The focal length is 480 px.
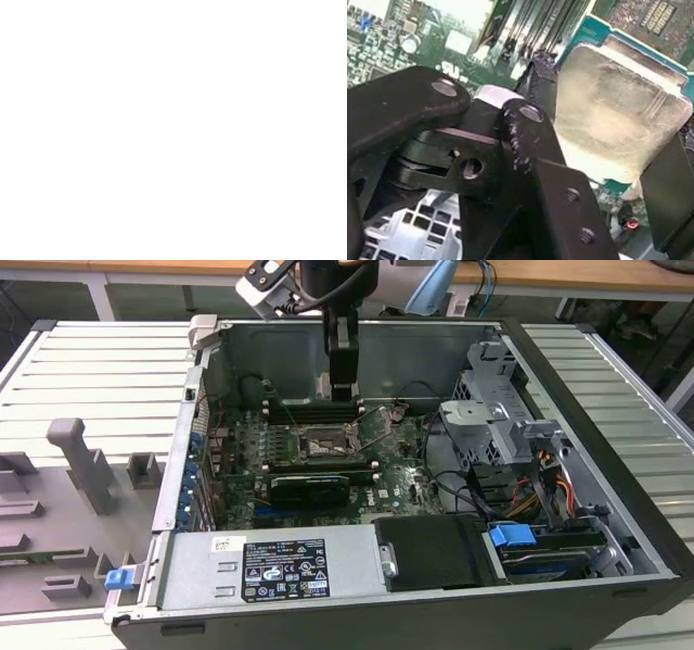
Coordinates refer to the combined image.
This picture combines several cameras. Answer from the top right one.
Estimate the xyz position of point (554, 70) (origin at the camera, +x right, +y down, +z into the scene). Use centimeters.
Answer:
(1.0, -1.7, 14.0)

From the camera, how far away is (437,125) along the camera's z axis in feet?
0.329

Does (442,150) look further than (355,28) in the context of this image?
No

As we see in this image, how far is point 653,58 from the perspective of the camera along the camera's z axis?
0.444 ft

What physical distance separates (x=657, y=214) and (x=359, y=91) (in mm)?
87

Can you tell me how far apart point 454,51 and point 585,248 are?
23.2 centimetres

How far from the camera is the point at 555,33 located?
0.905 ft

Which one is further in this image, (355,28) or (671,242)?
(355,28)

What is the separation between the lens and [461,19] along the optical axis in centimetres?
28.1

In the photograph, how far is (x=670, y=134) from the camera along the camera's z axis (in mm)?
145

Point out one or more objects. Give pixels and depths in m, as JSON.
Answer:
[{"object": "cpu", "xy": [619, 108], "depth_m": 0.141}]

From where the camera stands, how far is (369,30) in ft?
0.952

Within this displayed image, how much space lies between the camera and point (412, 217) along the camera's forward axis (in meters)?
0.353

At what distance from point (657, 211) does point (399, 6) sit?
203 mm

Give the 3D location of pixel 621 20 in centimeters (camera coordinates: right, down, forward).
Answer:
(5.7, -6.2, 26.6)

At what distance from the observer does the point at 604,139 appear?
149 millimetres

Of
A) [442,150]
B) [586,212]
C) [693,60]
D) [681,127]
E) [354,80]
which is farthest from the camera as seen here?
[354,80]

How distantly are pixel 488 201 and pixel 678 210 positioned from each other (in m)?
0.054
